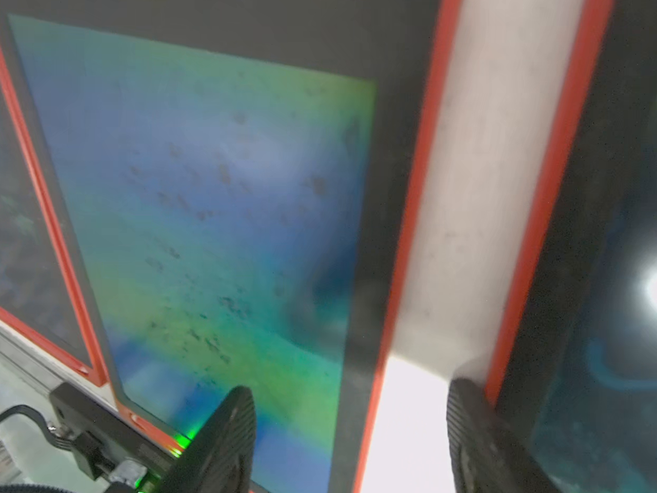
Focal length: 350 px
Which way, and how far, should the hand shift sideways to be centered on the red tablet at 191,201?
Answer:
Looks like 3.7 centimetres left.
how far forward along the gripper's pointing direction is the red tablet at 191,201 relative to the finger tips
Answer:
Approximately 3.0 centimetres.
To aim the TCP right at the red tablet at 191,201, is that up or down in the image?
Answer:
Up, in the camera frame.
